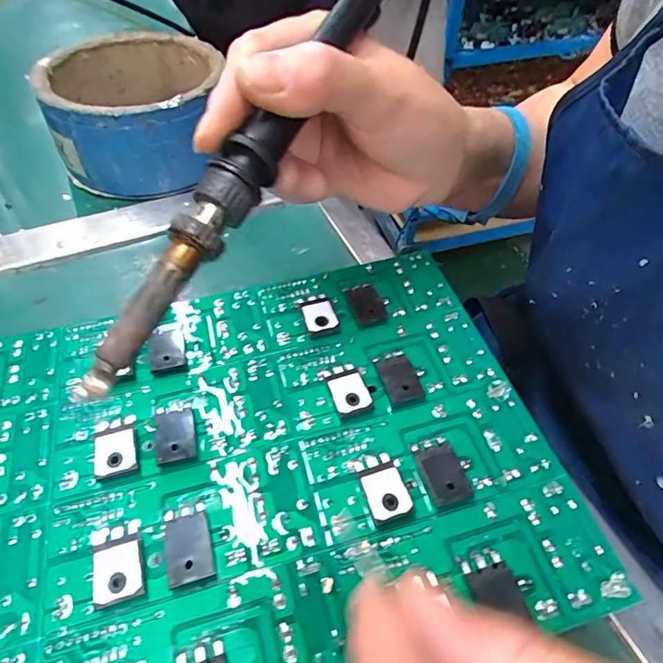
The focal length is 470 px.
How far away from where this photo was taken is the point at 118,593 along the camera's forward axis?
6.00 inches

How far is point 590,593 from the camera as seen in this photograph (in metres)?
0.158

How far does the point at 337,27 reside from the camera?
17.4cm

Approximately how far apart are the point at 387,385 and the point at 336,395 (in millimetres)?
22

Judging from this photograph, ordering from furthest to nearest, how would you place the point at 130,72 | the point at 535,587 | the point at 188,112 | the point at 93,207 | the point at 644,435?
the point at 130,72 → the point at 93,207 → the point at 188,112 → the point at 644,435 → the point at 535,587

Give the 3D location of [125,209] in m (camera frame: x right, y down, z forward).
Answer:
(-0.136, -0.081, 0.310)

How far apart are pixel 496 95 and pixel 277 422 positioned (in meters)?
1.152

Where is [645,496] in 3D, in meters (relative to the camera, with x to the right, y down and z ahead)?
(0.124, 0.065, 0.189)

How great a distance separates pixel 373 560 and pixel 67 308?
0.227 meters

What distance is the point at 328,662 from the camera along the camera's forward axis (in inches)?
5.78

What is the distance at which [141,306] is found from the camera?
0.149 m

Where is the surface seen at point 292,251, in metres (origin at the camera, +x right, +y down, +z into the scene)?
(-0.025, -0.051, 0.301)

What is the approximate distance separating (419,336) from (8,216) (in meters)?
0.281

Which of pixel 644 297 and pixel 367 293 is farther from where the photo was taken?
pixel 367 293

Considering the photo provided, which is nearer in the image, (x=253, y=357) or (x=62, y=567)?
(x=62, y=567)

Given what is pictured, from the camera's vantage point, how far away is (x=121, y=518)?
171mm

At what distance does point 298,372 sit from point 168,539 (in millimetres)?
83

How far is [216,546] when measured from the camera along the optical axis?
0.546ft

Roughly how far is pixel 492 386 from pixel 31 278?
266mm

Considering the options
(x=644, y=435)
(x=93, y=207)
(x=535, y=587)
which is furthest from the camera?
(x=93, y=207)

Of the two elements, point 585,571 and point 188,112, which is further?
point 188,112

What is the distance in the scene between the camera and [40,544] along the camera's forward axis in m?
0.166

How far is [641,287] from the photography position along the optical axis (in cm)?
16.8
